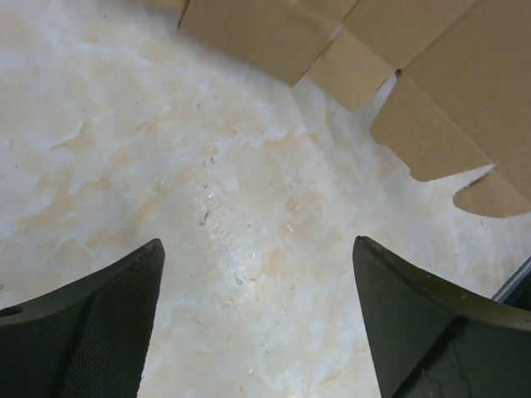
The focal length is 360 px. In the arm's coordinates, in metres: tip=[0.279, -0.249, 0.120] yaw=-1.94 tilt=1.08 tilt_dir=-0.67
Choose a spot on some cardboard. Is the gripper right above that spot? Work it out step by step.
Cardboard: at (497, 101)
Going straight down, the gripper lands at: (184, 246)
Offset right in the image ~ 0.138 m
Offset up in the image ~ 0.081 m
Image right, in the arm's axes = (cos(yaw), sin(yaw)) = (cos(-1.94), sin(-1.94)) = (-0.361, -0.933)
Image up, in the arm's axes = (-sin(yaw), cos(yaw)) = (0.933, -0.361)
Move = offset right * image right + offset up * image up = 0.138 * (-0.361, -0.933) + 0.081 * (0.933, -0.361) = (0.026, -0.158) m
Goal = tip + move = (0.279, -0.249) + (0.026, -0.158) = (0.305, -0.407) m
Distance to move = sqrt(0.026**2 + (-0.158)**2) = 0.160 m
Lined up (within 0.02 m)? 0.160 >= 0.02, so no
